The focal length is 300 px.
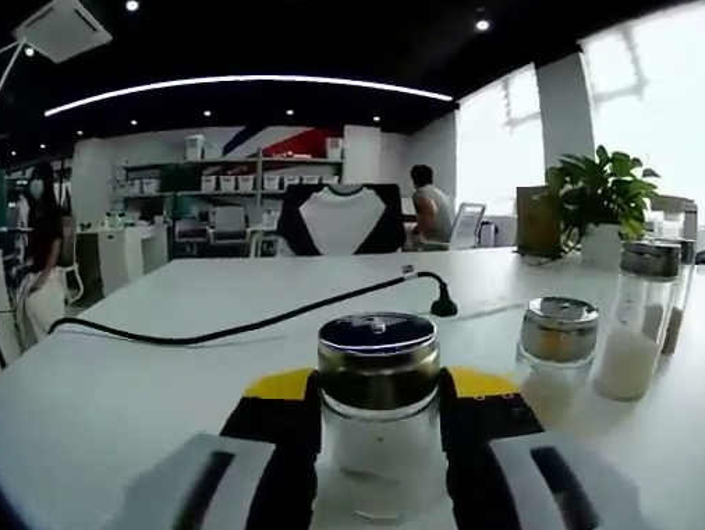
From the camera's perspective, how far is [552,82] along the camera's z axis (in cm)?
198.4

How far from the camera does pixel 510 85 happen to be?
8.609 feet

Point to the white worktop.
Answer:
(137,368)

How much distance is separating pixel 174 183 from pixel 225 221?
108.0cm

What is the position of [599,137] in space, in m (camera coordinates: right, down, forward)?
(2.106, -1.063, 1.658)

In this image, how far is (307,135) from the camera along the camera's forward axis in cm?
476.0

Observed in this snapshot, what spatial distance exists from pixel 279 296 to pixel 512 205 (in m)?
3.209

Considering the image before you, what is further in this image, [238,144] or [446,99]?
[238,144]

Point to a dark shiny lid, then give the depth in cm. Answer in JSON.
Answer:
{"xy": [376, 343], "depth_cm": 9.5}

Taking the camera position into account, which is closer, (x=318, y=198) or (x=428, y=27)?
(x=318, y=198)

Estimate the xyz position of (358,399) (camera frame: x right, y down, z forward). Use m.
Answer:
(0.001, 0.045, 0.090)

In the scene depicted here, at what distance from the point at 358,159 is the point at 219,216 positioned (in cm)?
253.2

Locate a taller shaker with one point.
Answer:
[634, 315]

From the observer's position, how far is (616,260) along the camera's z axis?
22.29 inches

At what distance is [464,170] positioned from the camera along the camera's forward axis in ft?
12.393

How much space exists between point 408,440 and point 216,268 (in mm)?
701

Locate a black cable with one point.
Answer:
[234, 328]

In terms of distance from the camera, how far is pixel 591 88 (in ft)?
5.212

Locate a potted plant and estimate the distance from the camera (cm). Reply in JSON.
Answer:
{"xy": [599, 194], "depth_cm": 59.8}

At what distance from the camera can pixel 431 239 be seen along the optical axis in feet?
8.030

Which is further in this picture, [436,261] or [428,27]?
[428,27]

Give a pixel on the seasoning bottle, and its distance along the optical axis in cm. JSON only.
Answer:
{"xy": [376, 427], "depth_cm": 9.0}

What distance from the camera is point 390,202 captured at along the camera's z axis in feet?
3.418
